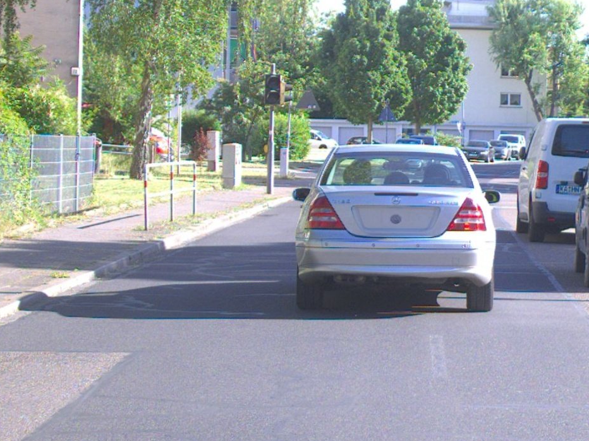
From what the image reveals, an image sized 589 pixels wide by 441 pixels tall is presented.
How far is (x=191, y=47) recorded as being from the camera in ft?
169

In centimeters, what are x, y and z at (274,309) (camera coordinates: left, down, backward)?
(17, 75, -1845)

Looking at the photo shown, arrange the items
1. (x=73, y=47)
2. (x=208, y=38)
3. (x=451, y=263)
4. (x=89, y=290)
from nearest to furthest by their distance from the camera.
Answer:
(x=451, y=263), (x=89, y=290), (x=208, y=38), (x=73, y=47)

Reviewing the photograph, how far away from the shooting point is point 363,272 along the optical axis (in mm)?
17178

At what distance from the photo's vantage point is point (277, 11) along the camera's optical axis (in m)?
50.2

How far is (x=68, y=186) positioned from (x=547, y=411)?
2118cm

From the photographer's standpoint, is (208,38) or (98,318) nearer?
(98,318)

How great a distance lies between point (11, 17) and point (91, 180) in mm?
31304

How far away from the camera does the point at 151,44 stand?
50604mm

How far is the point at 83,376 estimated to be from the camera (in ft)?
43.7

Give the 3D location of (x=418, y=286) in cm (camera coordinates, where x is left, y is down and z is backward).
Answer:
(-103, 55, -1802)

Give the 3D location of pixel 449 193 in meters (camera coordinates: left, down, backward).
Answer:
(-1.24, -0.21, -17.20)

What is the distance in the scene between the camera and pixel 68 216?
3195 centimetres

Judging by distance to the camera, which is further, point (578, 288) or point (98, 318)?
point (578, 288)

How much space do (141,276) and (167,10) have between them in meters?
28.3

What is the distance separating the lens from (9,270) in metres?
22.1

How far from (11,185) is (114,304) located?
417 inches

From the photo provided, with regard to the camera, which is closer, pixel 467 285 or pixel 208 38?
pixel 467 285

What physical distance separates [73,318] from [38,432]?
21.3ft

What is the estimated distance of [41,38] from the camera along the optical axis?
197 feet

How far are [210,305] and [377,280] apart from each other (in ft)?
7.04

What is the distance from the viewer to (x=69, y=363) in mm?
14093

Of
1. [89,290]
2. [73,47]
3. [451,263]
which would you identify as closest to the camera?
[451,263]
